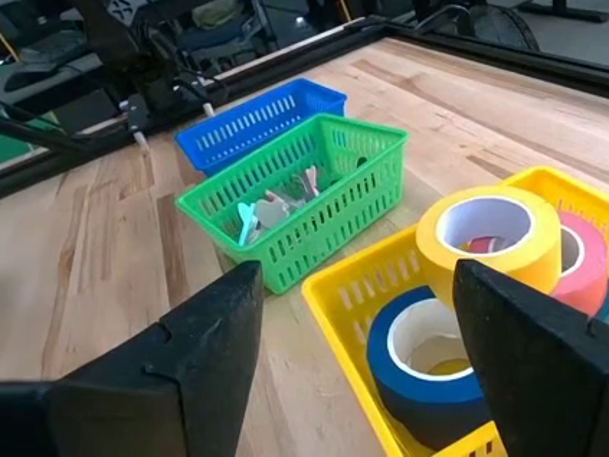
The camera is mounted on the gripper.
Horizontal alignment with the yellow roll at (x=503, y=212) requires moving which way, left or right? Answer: right
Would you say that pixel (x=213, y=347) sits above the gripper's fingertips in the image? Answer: no
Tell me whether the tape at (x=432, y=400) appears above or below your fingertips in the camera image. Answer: below
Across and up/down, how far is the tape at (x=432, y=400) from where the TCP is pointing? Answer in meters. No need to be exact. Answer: 0.03 right and 0.07 down
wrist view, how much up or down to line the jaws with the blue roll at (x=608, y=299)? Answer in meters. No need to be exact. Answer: 0.06 down
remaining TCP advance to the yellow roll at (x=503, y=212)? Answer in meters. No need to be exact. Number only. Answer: 0.11
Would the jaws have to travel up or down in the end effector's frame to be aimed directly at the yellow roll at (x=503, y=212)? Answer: down
